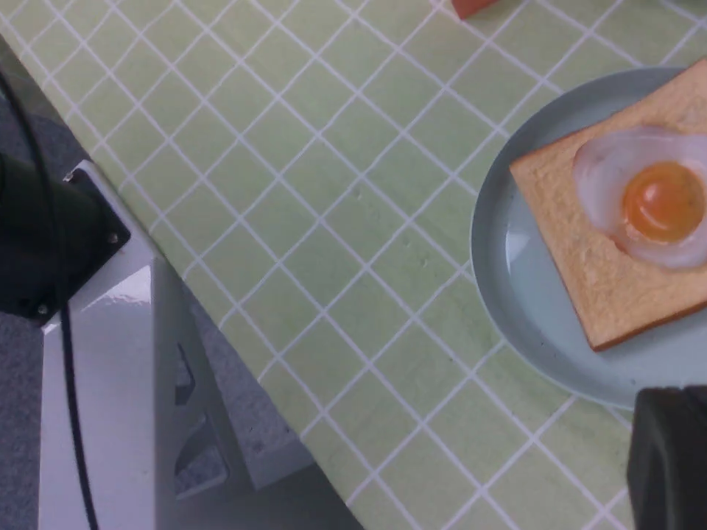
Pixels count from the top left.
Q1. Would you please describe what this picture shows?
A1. A fried egg on a slice of bread sits on a grey-blue plate on a green cloth with a white grid pattern, with grey and black equipment at the left.

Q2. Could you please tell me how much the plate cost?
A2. Sorry, the photo can't tell me that.

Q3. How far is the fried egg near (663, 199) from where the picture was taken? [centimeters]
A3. 31.7 cm

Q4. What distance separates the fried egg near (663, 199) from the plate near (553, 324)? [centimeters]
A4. 8.7 cm

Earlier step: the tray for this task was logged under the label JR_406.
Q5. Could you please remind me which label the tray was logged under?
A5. The tray was logged under the label JR_406.

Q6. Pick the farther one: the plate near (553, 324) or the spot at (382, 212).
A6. the spot at (382, 212)

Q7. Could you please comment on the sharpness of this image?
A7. The image looks somewhat soft and grainy, though the main objects are still easy to make out.

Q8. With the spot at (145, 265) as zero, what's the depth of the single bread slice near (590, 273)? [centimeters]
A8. -14.8 cm

